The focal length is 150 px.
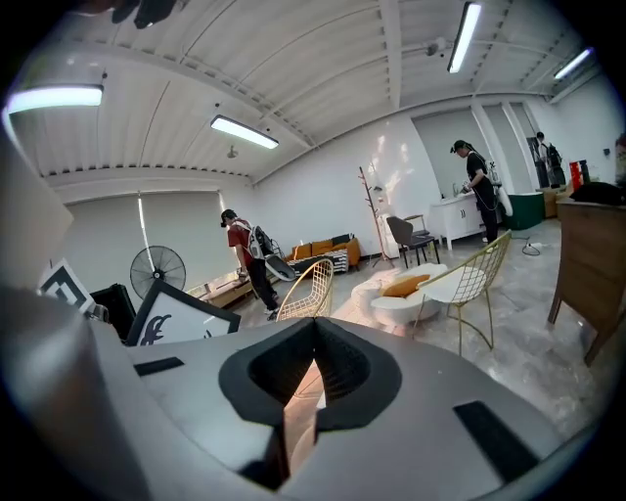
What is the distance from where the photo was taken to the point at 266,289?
6.386ft

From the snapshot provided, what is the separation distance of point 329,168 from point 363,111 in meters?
1.375

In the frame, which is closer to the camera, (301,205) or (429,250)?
(429,250)

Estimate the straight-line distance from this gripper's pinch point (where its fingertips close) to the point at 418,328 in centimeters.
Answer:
125.7

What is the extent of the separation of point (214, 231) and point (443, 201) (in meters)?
4.475

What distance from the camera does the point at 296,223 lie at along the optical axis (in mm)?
3625

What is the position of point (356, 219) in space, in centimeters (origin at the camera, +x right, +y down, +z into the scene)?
(88.4, -50.6, 296.1)

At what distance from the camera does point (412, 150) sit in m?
2.185

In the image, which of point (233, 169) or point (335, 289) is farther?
point (233, 169)

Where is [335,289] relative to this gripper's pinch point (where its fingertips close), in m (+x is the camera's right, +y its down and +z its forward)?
(0.333, 0.631, 2.078)

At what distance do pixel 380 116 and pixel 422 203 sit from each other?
1.821 metres

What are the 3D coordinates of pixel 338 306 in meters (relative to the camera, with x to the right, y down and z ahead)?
(0.299, 0.740, 1.660)

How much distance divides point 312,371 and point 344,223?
268.7 cm

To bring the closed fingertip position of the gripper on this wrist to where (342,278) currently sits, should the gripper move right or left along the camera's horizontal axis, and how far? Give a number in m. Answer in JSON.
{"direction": "right", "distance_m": 0.516}

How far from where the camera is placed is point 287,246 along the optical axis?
389.2 cm

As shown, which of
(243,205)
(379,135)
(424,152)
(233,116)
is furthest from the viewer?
(243,205)

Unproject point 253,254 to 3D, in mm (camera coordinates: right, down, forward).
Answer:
(-752, 134, 1785)

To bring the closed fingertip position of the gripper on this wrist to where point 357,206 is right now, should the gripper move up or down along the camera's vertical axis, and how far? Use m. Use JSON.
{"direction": "up", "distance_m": 0.813}

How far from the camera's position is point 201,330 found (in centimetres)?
17.0

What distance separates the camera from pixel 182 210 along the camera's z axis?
2.346m

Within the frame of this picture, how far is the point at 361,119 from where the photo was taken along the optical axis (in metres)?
2.318

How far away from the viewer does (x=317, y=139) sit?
279.4cm

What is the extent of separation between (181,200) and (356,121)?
383.0 cm

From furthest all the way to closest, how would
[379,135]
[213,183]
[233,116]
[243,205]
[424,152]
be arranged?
[243,205] → [213,183] → [379,135] → [424,152] → [233,116]

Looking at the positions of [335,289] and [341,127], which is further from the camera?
[341,127]

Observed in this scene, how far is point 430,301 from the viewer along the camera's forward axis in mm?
763

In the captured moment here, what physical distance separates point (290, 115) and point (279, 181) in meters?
1.772
